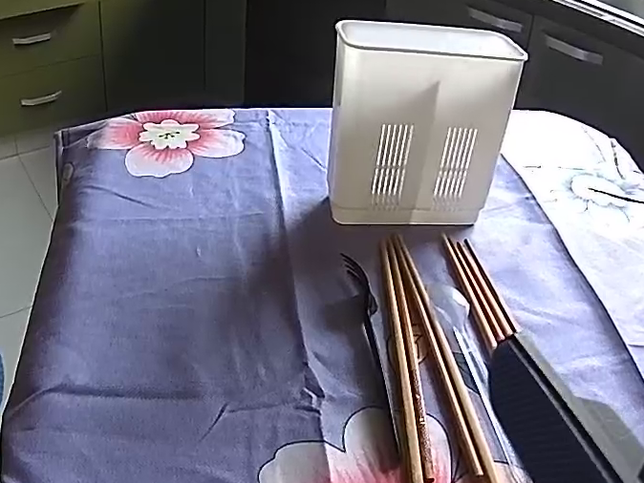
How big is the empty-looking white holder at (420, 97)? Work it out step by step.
Physical span ≈ 16.9 cm
Edges: (420, 224), (432, 25)
Span in pixels = √((432 − 420)² + (224 − 25)²) = 199 px
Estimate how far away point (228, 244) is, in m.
0.473
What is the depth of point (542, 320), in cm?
39.4
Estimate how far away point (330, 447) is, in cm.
30.8
